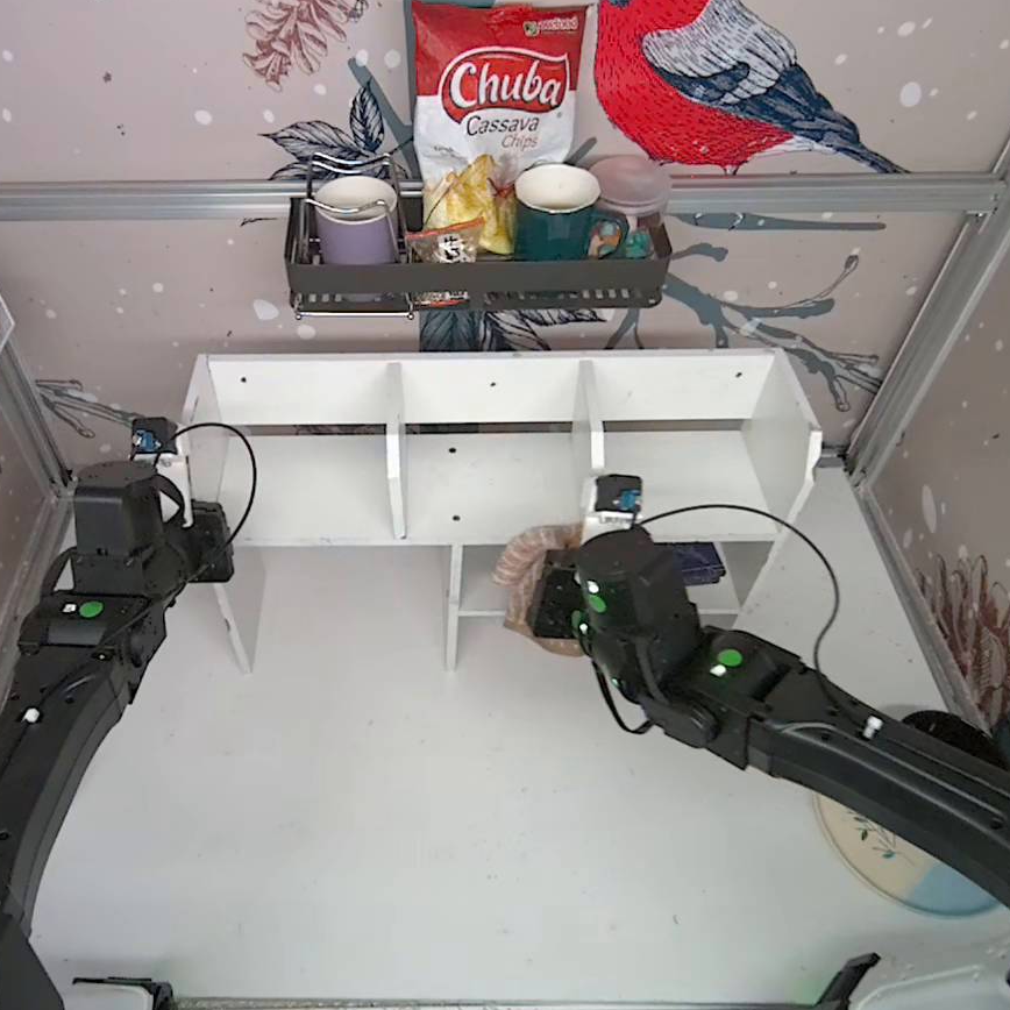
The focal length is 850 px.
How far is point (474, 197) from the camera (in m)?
0.850
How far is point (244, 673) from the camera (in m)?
1.014
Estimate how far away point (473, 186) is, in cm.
84.2
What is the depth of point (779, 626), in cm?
106.0
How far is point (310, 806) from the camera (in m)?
0.895
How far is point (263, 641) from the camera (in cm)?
105.1
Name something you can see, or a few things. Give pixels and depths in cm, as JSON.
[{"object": "green mug", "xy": [556, 212], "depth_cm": 81.5}, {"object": "pink lidded jar", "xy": [635, 186], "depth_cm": 86.0}, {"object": "yellow snack packet", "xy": [470, 208], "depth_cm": 86.2}, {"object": "lilac mug", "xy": [357, 213], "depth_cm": 80.5}]
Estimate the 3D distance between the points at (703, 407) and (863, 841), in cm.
47.8
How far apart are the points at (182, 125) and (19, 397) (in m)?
0.446
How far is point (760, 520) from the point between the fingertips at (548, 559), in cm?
19.4
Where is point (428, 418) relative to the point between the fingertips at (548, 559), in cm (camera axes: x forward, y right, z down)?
7.4, -11.3, -14.4
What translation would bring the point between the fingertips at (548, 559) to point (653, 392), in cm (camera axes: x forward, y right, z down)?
6.0, 11.6, -16.9
